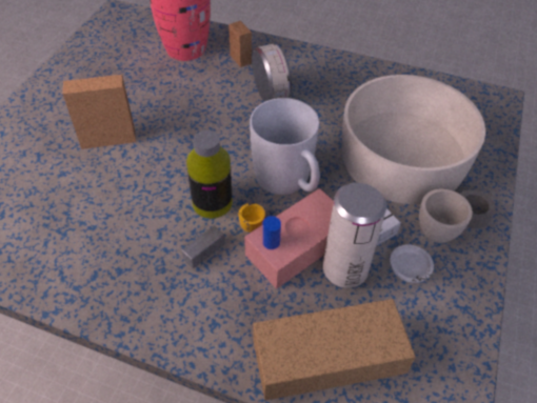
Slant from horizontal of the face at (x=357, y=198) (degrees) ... 0 deg
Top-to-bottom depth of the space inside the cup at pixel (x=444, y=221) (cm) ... 4.1 cm
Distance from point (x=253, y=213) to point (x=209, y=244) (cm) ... 8.0 cm
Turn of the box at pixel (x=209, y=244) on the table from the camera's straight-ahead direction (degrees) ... 43 deg
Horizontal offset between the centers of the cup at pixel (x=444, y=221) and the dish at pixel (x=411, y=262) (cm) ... 6.8 cm
